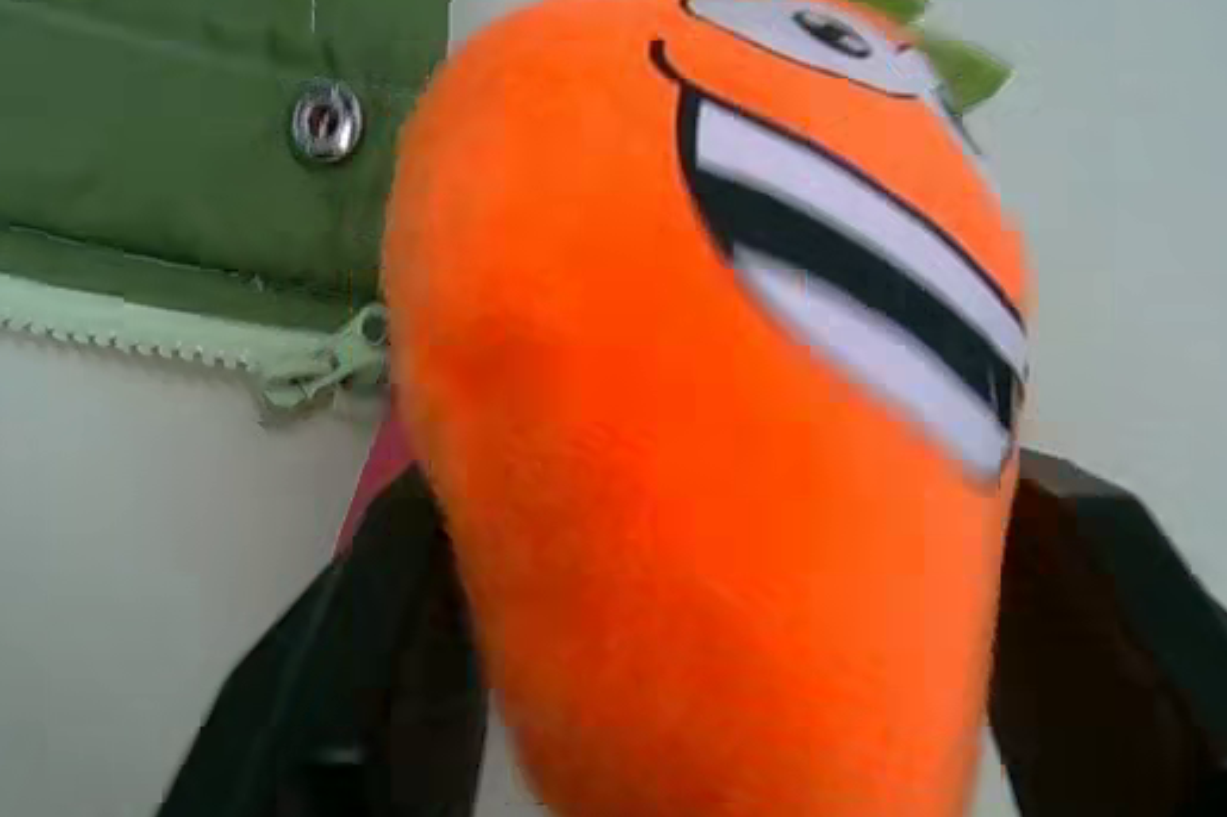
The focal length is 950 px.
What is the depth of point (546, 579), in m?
0.062
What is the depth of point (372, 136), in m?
0.163
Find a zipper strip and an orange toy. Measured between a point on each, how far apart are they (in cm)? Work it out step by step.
Zipper strip: pixel (294, 365), depth: about 15.3 cm
Orange toy: pixel (708, 263), depth: about 6.6 cm
Offset across the image: about 6.2 cm
Depth offset = 15.3 - 6.6 = 8.7 cm
Distance = sqrt(offset across the image^2 + depth offset^2) = sqrt(6.2^2 + 8.7^2) = 10.7 cm
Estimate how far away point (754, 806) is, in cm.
5.6
